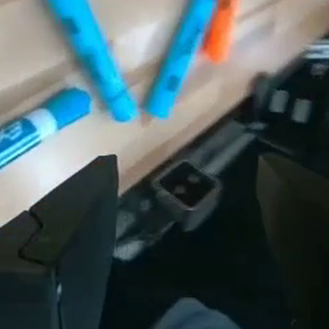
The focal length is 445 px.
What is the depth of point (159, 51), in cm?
31.8
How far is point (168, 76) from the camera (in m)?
0.316
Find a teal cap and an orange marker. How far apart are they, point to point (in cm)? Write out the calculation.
Teal cap: pixel (70, 107), depth ~ 24.7 cm
Orange marker: pixel (223, 19), depth ~ 34.4 cm
Offset in the image plane ~ 12.1 cm
Depth offset = 34.4 - 24.7 = 9.7 cm
Distance = sqrt(offset in the image plane**2 + depth offset**2) = sqrt(12.1**2 + 9.7**2) = 15.5 cm
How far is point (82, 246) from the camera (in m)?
0.071
